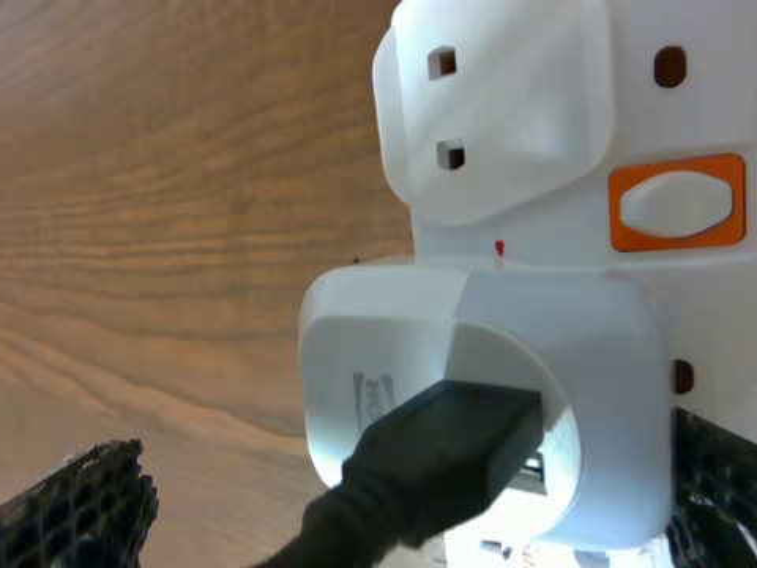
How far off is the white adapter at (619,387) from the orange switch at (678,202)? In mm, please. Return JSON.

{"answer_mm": 38}

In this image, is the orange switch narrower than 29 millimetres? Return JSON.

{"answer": true}

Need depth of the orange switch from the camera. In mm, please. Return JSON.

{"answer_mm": 88}

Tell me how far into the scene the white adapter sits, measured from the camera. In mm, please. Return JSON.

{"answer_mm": 70}

